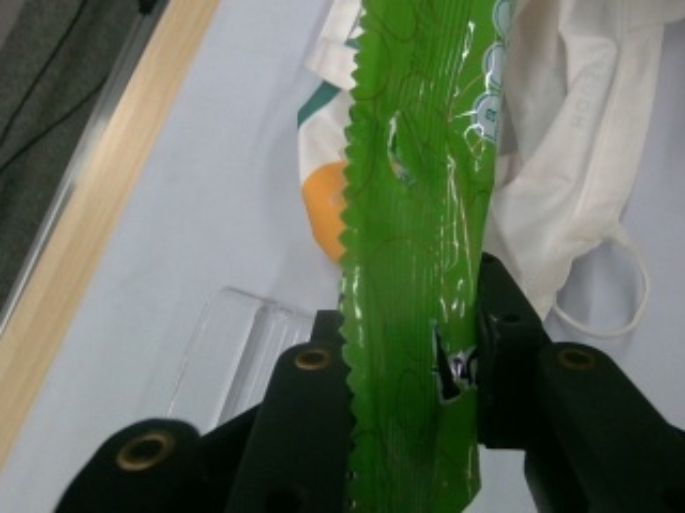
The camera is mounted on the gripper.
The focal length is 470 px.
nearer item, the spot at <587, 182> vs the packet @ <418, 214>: The packet @ <418, 214>
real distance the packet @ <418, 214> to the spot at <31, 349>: 45.2 centimeters
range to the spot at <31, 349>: 42.2 centimeters
